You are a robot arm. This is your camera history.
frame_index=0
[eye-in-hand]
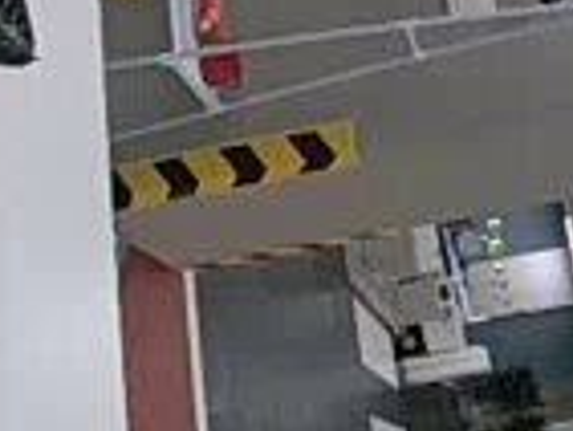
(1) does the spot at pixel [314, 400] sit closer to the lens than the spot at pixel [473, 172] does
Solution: No.
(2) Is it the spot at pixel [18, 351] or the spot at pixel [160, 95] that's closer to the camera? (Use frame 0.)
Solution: The spot at pixel [18, 351].
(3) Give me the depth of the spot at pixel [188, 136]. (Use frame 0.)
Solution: 2.42 m.
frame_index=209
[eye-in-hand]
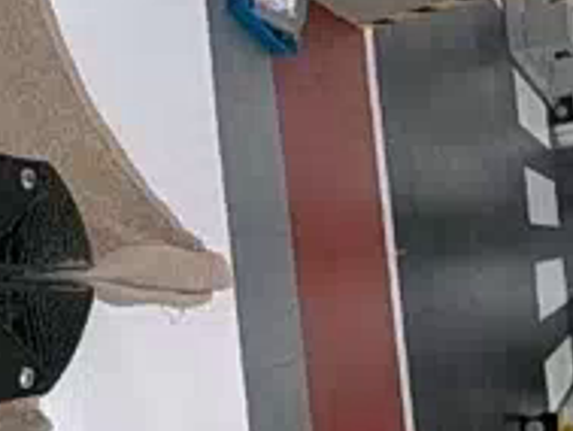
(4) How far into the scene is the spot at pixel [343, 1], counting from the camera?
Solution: 2.62 m.
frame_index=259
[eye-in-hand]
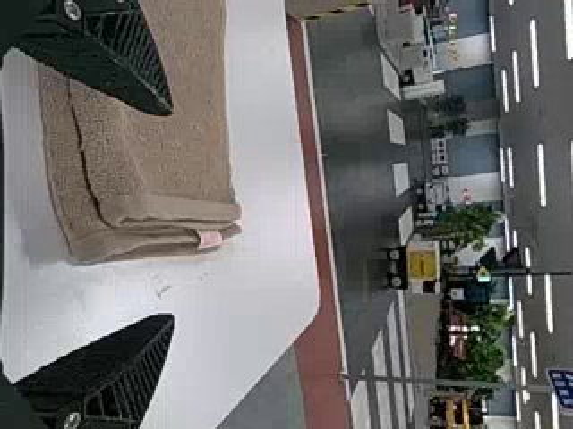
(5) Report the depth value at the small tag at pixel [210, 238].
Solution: 0.33 m.
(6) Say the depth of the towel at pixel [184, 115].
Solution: 0.33 m.
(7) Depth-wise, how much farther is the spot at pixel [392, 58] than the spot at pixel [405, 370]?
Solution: 1.47 m.
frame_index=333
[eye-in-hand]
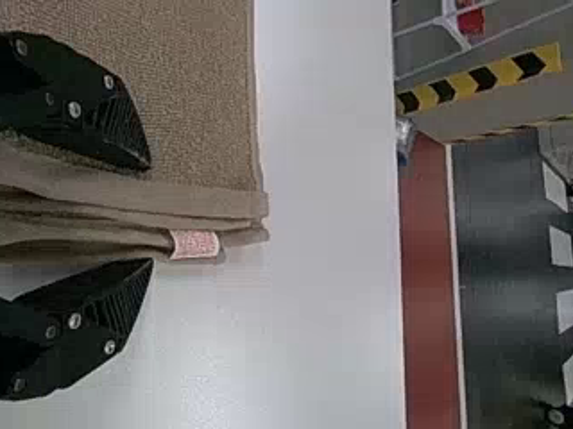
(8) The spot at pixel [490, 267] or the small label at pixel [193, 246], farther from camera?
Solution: The spot at pixel [490, 267].
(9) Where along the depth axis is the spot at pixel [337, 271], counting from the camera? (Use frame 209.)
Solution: 2.55 m.
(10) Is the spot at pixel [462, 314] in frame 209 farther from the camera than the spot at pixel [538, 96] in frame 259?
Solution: No.
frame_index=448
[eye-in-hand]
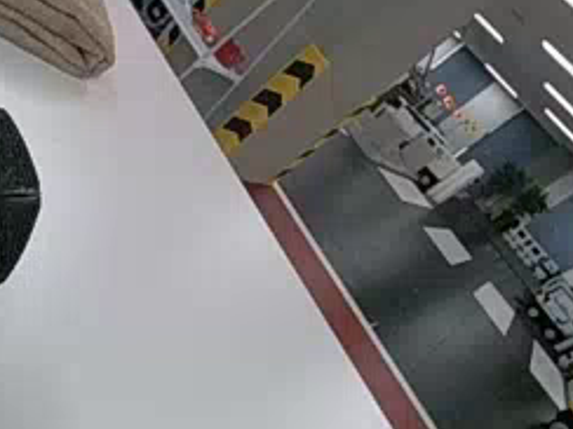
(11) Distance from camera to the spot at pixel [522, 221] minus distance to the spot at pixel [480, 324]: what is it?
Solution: 7.32 m.
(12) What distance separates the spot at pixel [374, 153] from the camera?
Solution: 6.93 m.
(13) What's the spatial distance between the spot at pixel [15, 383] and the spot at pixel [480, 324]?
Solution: 5.76 m.
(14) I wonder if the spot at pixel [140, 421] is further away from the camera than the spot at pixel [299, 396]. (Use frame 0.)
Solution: No.
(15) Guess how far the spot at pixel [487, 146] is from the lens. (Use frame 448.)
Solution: 12.63 m.
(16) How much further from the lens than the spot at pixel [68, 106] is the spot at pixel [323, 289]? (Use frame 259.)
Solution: 2.78 m.
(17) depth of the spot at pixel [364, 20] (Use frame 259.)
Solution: 5.26 m.
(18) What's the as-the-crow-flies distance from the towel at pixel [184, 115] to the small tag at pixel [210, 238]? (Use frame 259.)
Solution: 0.10 m.
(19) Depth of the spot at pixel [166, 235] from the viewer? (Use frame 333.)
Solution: 0.21 m.
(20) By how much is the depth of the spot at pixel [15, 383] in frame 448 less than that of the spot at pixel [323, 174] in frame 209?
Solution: 2.33 m.
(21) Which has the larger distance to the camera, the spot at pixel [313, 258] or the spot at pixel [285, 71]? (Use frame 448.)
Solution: The spot at pixel [313, 258].
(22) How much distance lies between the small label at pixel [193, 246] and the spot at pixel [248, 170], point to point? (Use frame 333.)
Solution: 0.07 m.
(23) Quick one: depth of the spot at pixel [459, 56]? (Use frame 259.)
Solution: 12.23 m.
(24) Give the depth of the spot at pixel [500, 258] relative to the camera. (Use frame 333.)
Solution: 3.59 m.
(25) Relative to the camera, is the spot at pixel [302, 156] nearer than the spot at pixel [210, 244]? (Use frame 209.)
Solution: No.
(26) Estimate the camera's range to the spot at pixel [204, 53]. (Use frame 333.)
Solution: 0.24 m.
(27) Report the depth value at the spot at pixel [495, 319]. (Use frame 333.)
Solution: 3.30 m.
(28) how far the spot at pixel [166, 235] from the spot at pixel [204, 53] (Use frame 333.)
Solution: 0.12 m.
